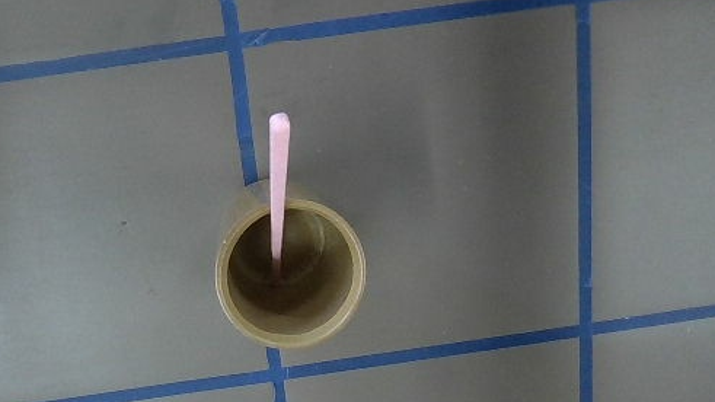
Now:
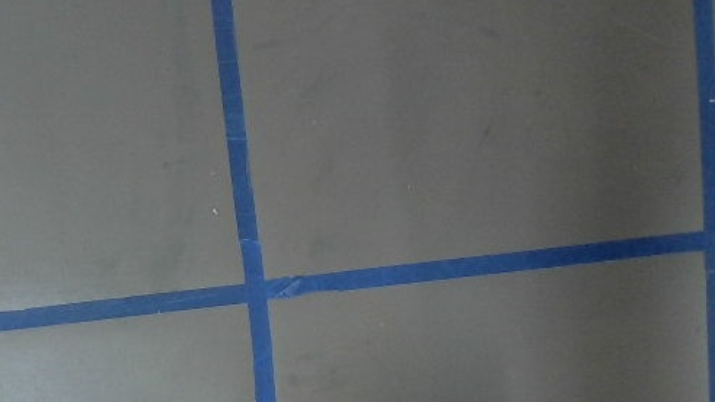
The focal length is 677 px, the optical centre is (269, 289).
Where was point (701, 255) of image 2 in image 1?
[572, 8]
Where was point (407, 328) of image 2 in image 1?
[348, 69]
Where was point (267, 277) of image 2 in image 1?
[242, 30]
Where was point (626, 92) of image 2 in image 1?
out of view
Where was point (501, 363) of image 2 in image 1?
[420, 97]
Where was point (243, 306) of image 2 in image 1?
[224, 54]
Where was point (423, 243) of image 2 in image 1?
[360, 1]
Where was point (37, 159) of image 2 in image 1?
out of view
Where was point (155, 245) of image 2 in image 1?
[155, 5]
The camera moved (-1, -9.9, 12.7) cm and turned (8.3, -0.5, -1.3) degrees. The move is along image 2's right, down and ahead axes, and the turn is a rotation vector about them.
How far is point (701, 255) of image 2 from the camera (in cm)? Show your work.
In image 1: (572, 8)
Lens distortion: small
With the camera's turn undone = (572, 8) rotated by (-8.3, 0.5, 1.3) degrees = (570, 123)
Shift in y = 123 - 255 = -132 px
Pixels from centre = 123 - 289 = -166 px
Depth = (focal length * move down - pixels from centre * move ahead) / shift = (677 * (-9.9) - (-166) * 12.7) / (-132) = (-6702.3 - (-2108.2)) / (-132) = -4594.1 / (-132) = 34.8 cm
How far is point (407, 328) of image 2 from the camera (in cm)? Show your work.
In image 1: (348, 69)
Lens distortion: small
With the camera's turn undone = (348, 69) rotated by (-8.3, 0.5, 1.3) degrees = (355, 175)
Shift in y = 175 - 328 = -153 px
Pixels from centre = 175 - 289 = -114 px
Depth = (focal length * move down - pixels from centre * move ahead) / shift = (677 * (-9.9) - (-114) * 12.7) / (-153) = (-6702.3 - (-1447.8)) / (-153) = -5254.5 / (-153) = 34.3 cm
